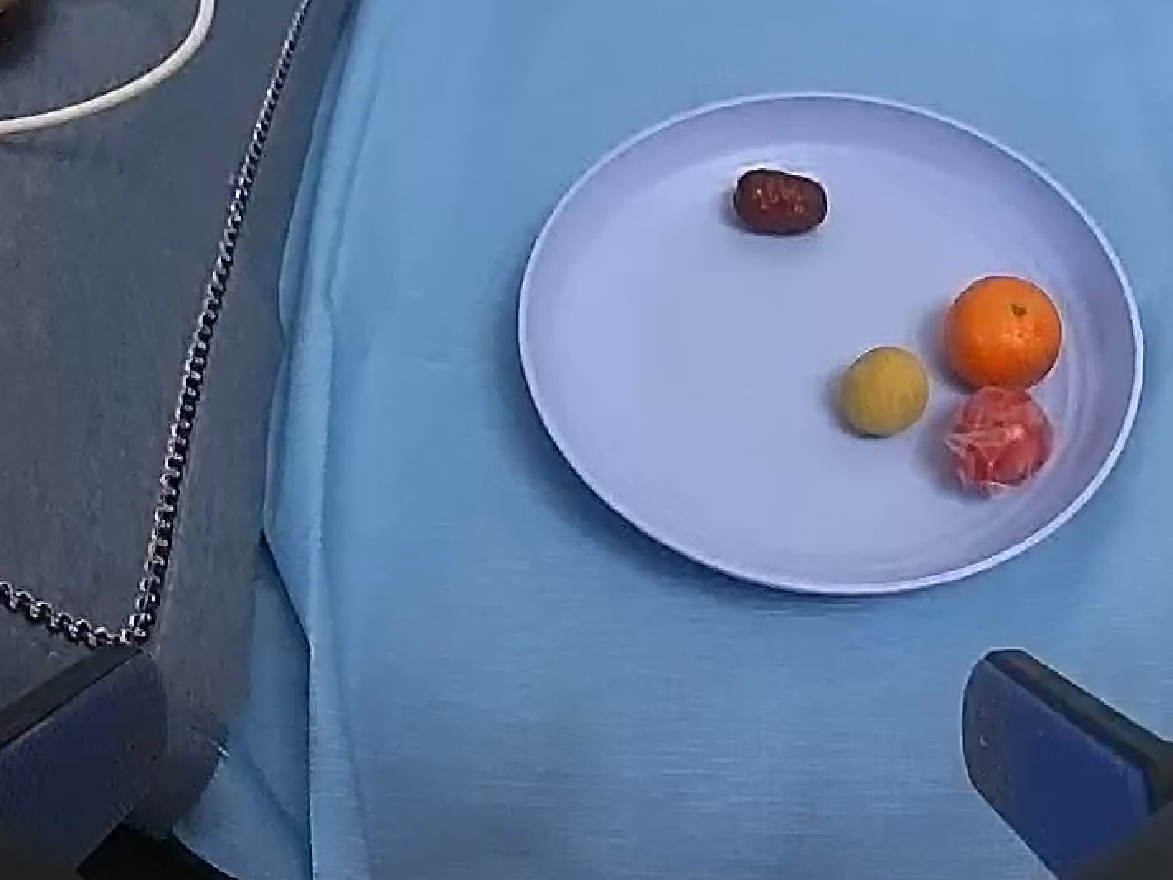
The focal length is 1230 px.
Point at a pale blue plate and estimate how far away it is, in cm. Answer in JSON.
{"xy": [660, 416], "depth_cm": 38.5}
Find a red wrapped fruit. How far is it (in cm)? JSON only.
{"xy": [998, 441], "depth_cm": 34.5}
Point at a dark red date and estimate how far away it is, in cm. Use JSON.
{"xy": [779, 202], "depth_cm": 41.7}
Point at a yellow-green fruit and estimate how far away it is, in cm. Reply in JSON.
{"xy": [883, 395], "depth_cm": 36.6}
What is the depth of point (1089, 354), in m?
0.373
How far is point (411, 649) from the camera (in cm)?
34.6
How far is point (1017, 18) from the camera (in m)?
0.496
